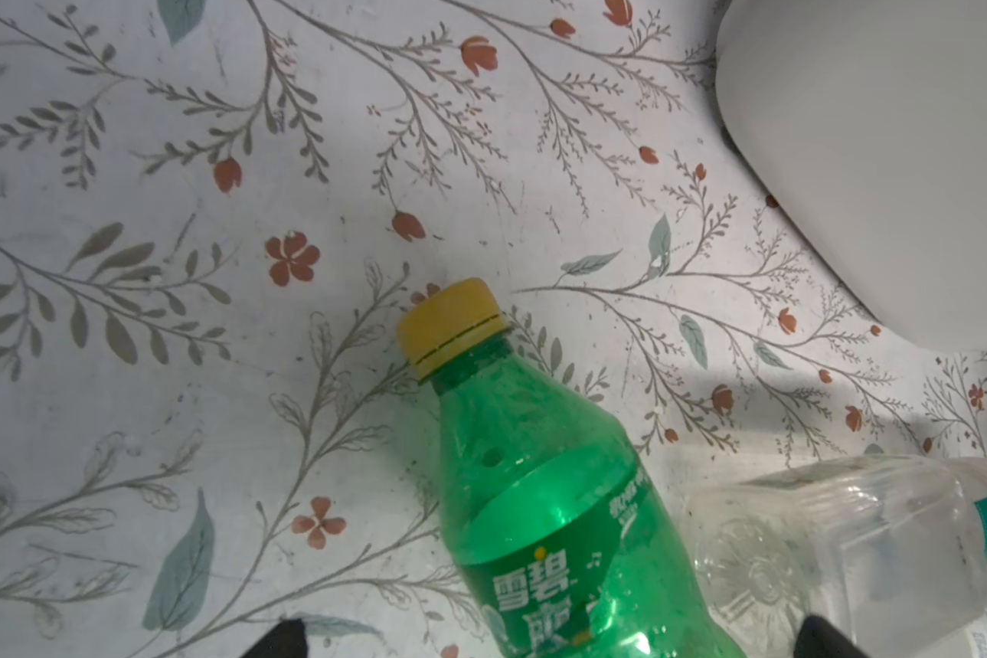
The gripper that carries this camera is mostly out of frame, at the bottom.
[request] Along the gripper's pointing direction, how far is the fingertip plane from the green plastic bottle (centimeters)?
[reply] 3.2 cm more.
